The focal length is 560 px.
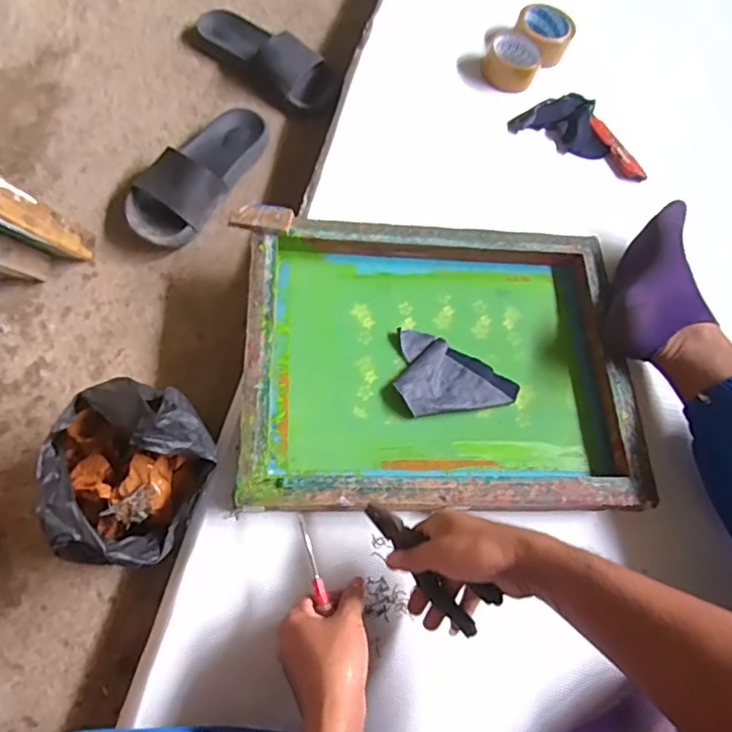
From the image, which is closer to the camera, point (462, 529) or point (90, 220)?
point (462, 529)

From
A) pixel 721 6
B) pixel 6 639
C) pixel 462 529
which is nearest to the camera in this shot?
pixel 462 529

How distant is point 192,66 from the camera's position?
0.895 m

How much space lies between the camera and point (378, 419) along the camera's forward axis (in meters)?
0.651

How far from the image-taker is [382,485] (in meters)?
0.589

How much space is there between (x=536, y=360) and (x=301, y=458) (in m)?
0.315

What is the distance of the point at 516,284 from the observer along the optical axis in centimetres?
74.6

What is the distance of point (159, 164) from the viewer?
76.8cm

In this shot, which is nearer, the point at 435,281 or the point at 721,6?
the point at 435,281

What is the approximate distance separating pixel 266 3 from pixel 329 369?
0.704 m

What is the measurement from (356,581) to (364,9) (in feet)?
2.898

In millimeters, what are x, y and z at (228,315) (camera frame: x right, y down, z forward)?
(-182, -67, 750)

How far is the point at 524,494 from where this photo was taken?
1.981ft

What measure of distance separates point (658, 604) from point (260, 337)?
452 millimetres

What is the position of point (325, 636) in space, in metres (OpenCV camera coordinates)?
(-0.034, 0.227, 0.475)

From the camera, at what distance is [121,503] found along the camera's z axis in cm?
55.9

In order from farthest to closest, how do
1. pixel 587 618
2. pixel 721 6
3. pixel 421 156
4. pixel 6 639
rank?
1. pixel 721 6
2. pixel 421 156
3. pixel 6 639
4. pixel 587 618

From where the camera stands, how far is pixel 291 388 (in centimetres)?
66.0

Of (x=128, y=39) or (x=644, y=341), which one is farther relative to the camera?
(x=128, y=39)

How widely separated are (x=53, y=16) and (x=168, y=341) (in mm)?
615

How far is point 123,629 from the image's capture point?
0.602 meters

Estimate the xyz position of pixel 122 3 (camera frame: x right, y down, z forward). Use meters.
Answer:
(-0.404, -0.602, 0.937)

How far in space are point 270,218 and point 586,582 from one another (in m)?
0.513
